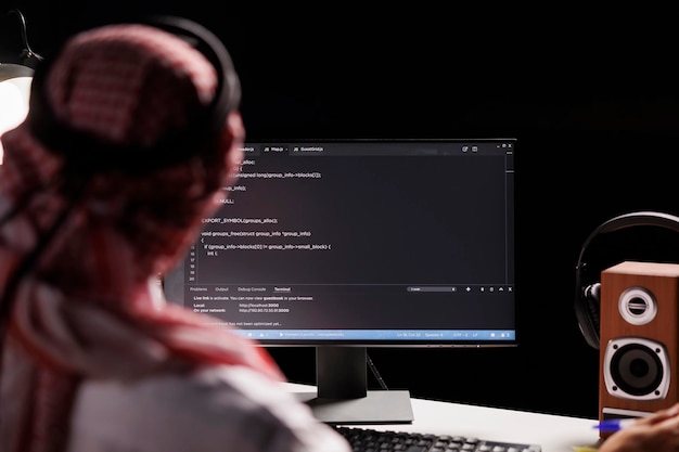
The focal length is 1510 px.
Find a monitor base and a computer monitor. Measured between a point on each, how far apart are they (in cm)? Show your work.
Monitor base: at (362, 408), depth ≈ 222.7 cm
Computer monitor: at (361, 256), depth ≈ 220.0 cm
Difference across the image ≈ 22.5 cm
Depth difference = 222.7 − 220.0 = 2.7 cm
Straight-line distance = √(difference across the image² + depth difference²) = √(22.5² + 2.7²) = 22.7 cm
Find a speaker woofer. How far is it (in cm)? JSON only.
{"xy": [636, 369], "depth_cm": 209.1}
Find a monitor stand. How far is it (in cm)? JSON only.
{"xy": [353, 391], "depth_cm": 226.1}
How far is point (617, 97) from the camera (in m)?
2.33
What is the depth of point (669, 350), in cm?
207.1
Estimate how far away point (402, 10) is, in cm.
242.9
